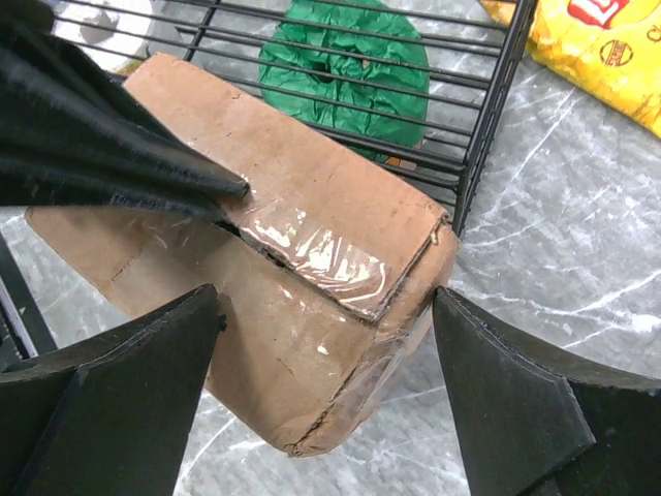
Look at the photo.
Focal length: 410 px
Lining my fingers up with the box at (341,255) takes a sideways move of 0.6 centimetres to the right.
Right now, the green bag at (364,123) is 14.5 centimetres from the gripper tips.
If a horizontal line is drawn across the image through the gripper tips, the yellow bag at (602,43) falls above it.
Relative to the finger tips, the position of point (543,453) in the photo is lower.
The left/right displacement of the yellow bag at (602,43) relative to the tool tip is 22.3 centimetres to the right.
